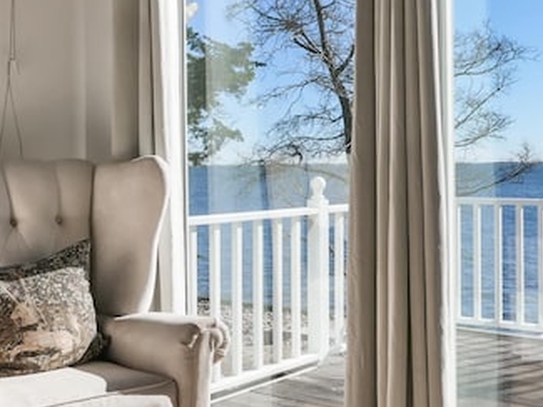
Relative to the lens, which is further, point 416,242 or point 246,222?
point 246,222

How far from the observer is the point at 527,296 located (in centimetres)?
236

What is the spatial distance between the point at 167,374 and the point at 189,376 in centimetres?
7

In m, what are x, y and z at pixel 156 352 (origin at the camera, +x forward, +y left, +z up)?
(2.45, 0.33, -0.43)

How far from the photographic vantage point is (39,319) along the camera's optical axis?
242cm

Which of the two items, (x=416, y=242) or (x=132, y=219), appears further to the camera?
(x=132, y=219)

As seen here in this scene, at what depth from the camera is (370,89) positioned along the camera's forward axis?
2.44 meters

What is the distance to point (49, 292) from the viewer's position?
8.17 ft

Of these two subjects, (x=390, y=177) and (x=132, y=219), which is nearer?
(x=390, y=177)

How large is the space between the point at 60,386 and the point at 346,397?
83 cm

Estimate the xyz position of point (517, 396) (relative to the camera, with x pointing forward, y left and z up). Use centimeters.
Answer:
(239, -74, -58)

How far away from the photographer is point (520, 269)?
2.37 m

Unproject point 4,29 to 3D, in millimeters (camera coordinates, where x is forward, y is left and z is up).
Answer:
(3216, 1012, 670)

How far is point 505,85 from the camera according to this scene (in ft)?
7.76

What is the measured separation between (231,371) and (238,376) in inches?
1.4

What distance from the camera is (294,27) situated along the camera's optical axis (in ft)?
9.31

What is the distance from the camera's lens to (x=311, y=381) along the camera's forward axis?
2.88 m

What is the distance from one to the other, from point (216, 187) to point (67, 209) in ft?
1.79

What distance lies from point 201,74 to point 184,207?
0.52 metres

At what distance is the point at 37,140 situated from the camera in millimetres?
3319

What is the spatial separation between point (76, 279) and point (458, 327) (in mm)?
1185
